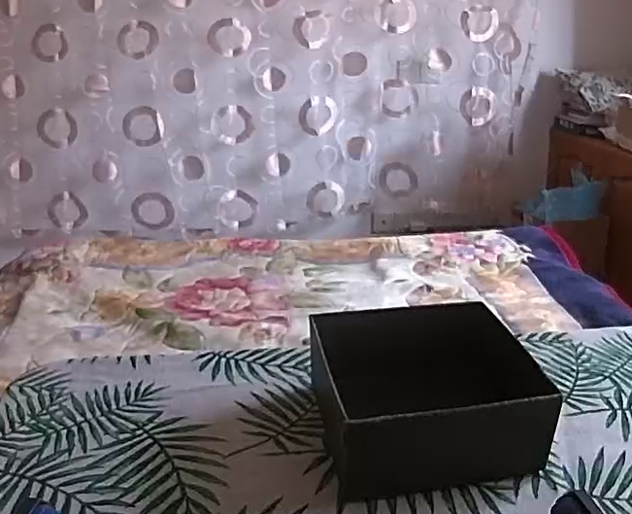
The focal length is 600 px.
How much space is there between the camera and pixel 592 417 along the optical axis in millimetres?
378

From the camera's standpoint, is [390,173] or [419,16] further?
[390,173]

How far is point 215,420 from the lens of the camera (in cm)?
38.7

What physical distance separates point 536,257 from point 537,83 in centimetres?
109.6

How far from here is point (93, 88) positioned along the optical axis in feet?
6.610

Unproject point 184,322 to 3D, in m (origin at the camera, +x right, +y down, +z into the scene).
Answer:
(-0.256, 0.125, 1.146)

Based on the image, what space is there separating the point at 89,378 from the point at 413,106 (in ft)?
6.443

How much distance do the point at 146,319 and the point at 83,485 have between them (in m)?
0.863

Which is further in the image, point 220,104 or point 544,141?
point 544,141

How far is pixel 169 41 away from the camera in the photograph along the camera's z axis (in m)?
2.010

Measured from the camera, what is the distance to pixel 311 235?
2.321m

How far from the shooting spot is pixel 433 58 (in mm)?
2150

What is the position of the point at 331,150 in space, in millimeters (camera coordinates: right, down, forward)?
(59, -403, 2230)

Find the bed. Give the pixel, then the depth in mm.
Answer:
(133, 448), 358 mm

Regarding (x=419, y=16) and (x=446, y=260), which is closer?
(x=446, y=260)

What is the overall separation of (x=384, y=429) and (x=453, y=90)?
6.872ft

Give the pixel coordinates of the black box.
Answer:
(432, 400)

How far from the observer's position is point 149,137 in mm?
2106

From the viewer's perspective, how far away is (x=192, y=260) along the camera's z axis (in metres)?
1.473
